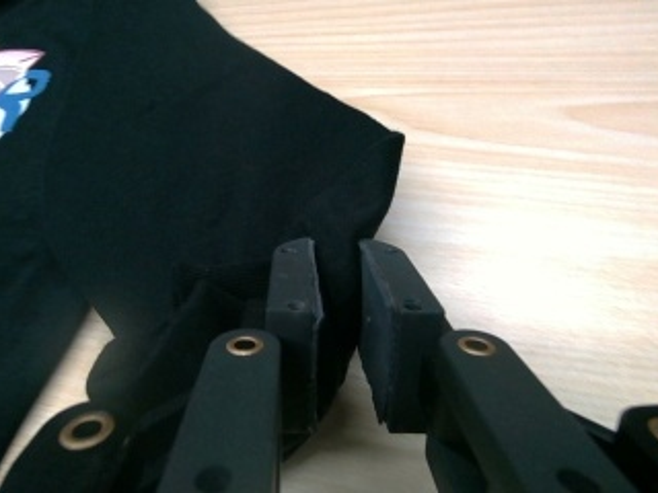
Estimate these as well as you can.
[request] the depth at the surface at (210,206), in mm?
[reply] Looks like 165 millimeters.
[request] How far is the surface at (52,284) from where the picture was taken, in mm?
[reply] The surface at (52,284) sits about 152 millimeters away.
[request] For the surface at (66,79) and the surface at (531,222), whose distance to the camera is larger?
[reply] The surface at (66,79) is the more distant one.
